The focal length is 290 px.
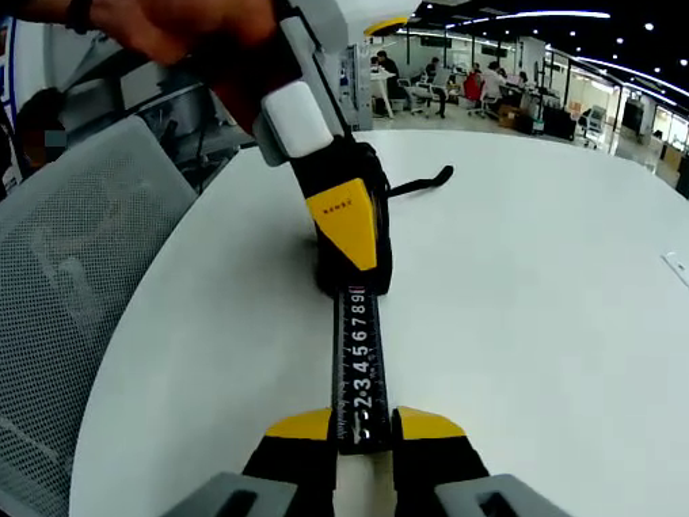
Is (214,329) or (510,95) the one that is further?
(510,95)

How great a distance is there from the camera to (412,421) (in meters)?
0.086

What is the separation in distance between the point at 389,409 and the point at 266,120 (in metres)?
0.153

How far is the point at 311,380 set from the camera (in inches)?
5.61

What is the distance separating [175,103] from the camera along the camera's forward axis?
0.995 meters

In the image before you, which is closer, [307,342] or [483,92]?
[307,342]

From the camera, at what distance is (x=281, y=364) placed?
0.152 m

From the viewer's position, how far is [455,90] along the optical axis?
445.2cm

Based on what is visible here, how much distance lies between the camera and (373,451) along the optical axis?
99 millimetres

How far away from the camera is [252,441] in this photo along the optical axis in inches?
4.55

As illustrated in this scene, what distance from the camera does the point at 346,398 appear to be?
11.3 centimetres

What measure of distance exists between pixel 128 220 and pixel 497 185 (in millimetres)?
444

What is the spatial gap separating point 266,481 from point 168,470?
10.0 cm

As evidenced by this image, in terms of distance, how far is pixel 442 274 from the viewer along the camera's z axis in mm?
198

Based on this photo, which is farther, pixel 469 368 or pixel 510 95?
pixel 510 95

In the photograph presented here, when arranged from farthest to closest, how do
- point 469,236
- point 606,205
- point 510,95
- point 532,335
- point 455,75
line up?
point 455,75, point 510,95, point 606,205, point 469,236, point 532,335

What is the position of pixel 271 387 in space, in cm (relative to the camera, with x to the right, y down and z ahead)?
(-4.0, 6.9, 14.0)

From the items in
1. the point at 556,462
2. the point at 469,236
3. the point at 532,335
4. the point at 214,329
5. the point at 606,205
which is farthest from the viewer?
the point at 606,205

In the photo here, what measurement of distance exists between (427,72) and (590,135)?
328.8 cm

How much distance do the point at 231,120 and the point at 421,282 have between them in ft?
3.845

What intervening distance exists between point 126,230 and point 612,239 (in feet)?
1.790

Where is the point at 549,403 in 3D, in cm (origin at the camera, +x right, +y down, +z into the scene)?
(10.9, 7.7, 11.0)

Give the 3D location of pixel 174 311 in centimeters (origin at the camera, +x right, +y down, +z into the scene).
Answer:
(-13.2, 3.8, 19.1)
